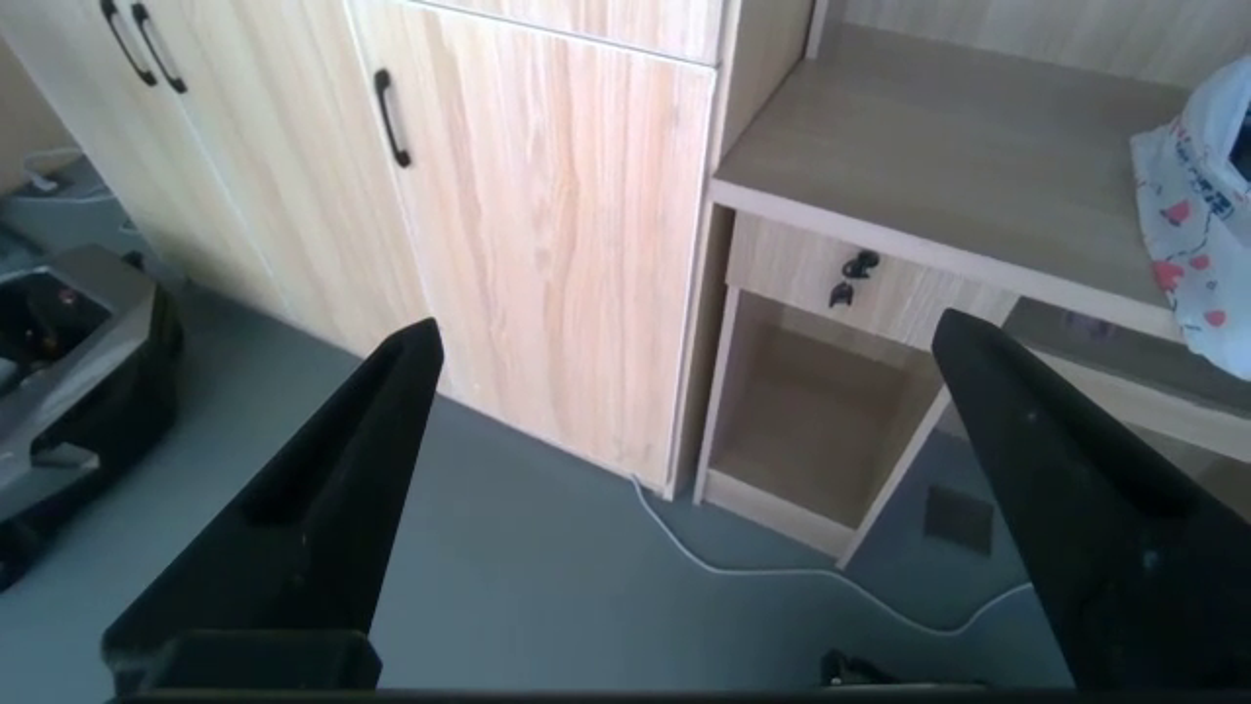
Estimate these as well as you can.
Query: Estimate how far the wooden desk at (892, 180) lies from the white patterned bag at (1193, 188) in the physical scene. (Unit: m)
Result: About 0.238m.
